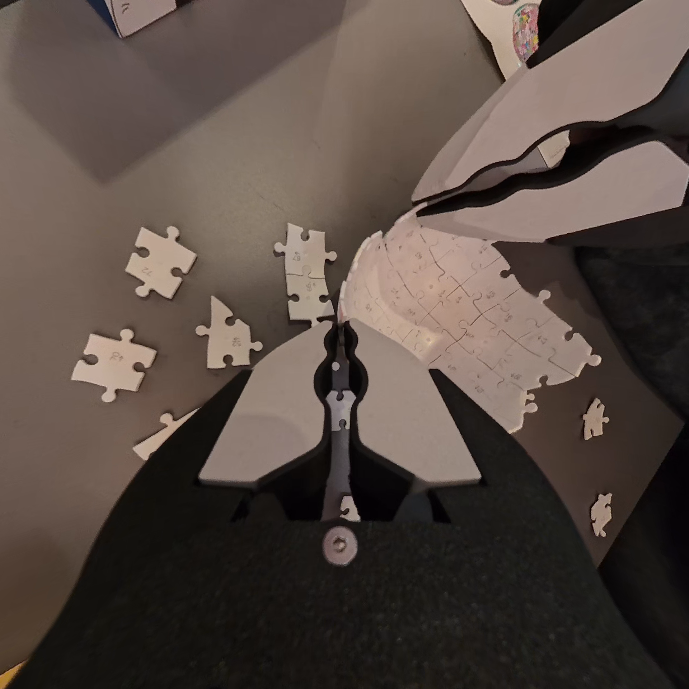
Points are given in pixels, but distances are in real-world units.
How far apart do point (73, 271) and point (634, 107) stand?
23.9cm

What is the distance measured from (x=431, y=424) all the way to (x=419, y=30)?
0.899 ft

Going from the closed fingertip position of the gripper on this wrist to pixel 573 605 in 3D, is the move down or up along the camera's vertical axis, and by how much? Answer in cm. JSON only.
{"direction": "down", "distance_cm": 5.1}

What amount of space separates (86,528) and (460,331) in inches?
9.41

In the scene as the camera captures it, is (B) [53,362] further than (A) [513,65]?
No

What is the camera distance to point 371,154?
19.5 cm

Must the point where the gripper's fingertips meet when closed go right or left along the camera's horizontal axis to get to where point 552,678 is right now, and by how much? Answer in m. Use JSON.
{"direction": "right", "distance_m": 0.028}

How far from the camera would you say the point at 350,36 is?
187 mm

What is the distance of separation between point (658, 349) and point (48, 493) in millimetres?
474

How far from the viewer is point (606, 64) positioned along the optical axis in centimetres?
9.0

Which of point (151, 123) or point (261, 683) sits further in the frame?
point (151, 123)

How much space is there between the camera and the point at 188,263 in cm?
16.0

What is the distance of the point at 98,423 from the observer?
0.151 meters

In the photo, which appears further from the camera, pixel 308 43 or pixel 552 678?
pixel 308 43

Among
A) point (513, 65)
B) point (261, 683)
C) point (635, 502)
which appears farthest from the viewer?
point (635, 502)

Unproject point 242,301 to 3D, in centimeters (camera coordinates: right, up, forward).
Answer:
(-6.1, 2.6, 17.2)

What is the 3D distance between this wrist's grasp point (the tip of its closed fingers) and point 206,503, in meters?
0.098

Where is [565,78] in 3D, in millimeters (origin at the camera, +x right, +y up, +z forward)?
(72, 87, 94)

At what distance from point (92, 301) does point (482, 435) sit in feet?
0.610

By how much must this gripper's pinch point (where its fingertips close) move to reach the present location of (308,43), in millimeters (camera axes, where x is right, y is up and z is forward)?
(-21, 176, 35)

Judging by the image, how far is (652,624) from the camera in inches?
10.11

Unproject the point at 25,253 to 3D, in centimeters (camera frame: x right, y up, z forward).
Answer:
(-15.3, 4.4, 13.9)

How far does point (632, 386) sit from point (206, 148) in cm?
42.3

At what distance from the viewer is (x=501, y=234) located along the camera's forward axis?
12.6cm

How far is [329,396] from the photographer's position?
0.625 feet

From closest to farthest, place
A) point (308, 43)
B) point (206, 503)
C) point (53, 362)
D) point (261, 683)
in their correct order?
point (261, 683), point (206, 503), point (53, 362), point (308, 43)

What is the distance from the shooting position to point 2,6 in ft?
0.436
